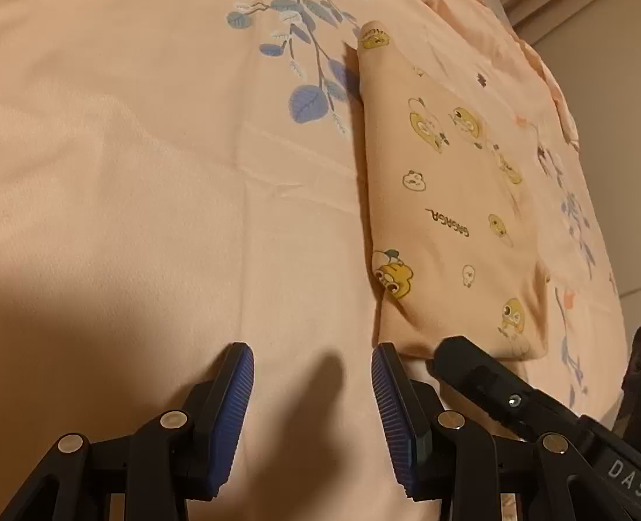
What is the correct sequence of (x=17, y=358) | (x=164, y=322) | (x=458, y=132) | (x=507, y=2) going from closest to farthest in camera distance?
(x=17, y=358) → (x=164, y=322) → (x=458, y=132) → (x=507, y=2)

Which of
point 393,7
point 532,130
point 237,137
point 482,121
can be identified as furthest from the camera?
point 532,130

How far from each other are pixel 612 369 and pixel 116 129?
726mm

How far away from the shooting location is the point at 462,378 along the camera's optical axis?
0.421ft

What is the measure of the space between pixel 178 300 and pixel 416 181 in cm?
13.4

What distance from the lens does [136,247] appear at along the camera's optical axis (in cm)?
10.9

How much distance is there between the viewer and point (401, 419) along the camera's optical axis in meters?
0.078

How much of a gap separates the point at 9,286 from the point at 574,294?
53.3cm

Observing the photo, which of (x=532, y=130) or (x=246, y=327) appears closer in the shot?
(x=246, y=327)

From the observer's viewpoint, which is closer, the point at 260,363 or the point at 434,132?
the point at 260,363

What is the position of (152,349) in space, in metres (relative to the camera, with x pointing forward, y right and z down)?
(0.100, -0.052, 0.027)

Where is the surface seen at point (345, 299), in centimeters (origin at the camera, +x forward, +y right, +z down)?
(15.4, 1.1, 1.7)

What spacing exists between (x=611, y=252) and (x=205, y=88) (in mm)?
1354

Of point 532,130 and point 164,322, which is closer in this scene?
point 164,322

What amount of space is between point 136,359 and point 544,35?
76.18 inches

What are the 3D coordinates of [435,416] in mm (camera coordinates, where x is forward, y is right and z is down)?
(77, 27, 37)

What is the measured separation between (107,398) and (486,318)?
19.3cm

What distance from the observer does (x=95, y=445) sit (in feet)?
0.209

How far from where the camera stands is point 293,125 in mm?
179

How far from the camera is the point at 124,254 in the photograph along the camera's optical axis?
10.6cm

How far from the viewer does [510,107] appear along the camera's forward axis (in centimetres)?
53.1

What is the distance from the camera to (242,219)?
0.454 ft

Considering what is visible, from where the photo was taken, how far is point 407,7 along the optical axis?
418mm
